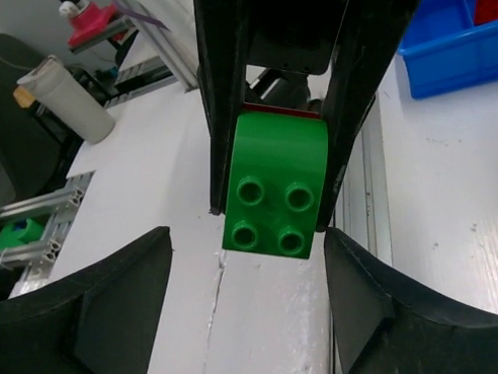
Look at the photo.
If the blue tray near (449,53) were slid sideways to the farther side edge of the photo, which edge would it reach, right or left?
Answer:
Left
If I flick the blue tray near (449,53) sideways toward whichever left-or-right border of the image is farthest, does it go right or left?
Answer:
Left
